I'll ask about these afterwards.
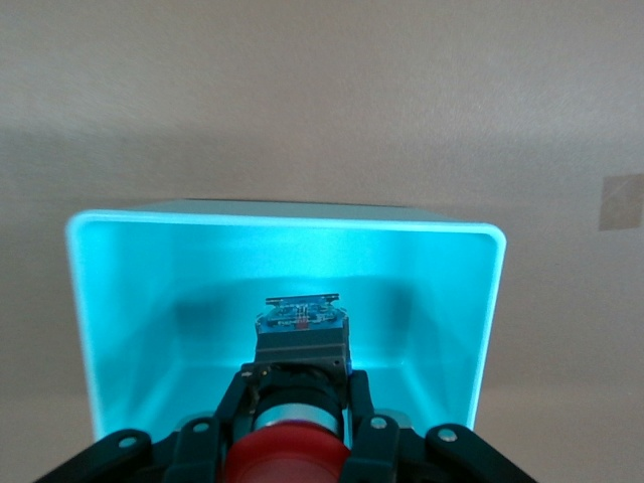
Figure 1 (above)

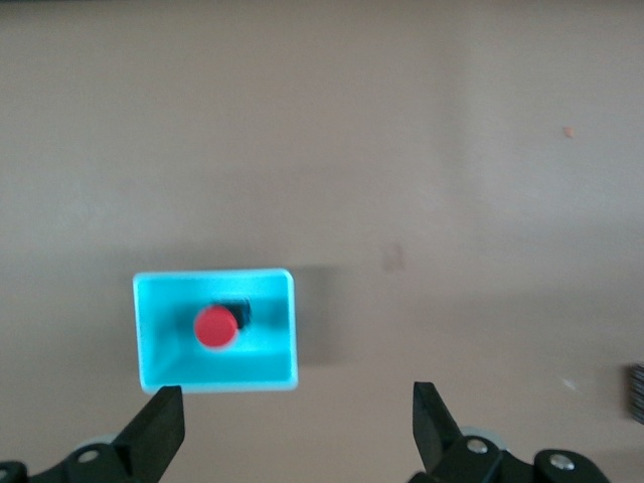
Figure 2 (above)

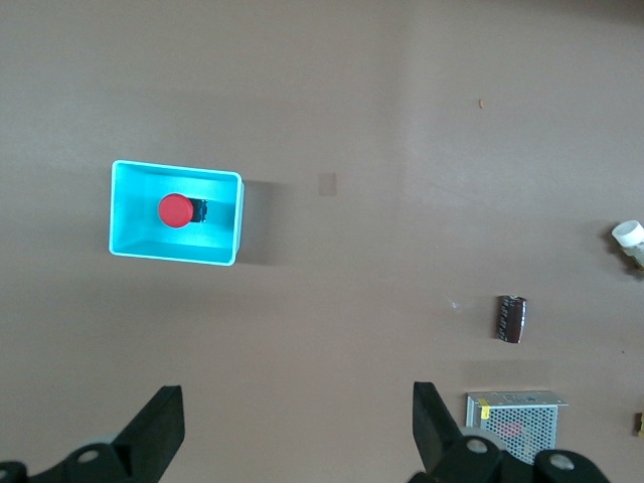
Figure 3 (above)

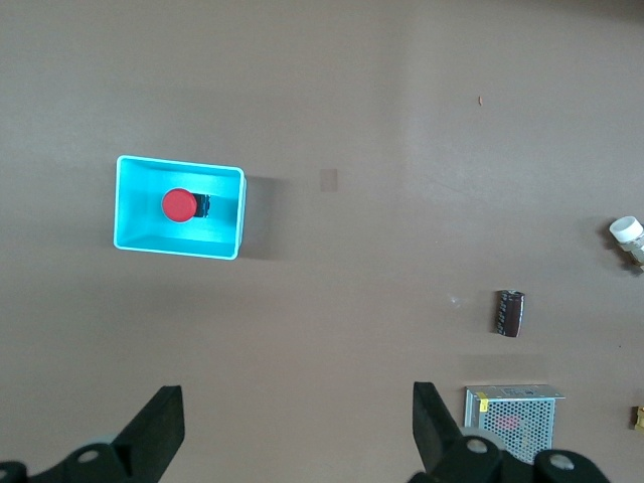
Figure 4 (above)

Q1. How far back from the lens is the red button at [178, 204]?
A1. 44 centimeters

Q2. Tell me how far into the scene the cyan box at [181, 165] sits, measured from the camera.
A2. 46 centimeters

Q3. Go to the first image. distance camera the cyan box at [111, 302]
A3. 14 centimeters

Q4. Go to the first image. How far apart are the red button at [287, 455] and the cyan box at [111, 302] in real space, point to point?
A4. 9 centimeters

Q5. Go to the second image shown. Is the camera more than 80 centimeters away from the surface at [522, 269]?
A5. nope

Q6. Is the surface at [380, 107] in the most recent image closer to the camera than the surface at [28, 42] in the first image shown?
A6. nope

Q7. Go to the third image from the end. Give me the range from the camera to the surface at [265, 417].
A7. 44 centimeters

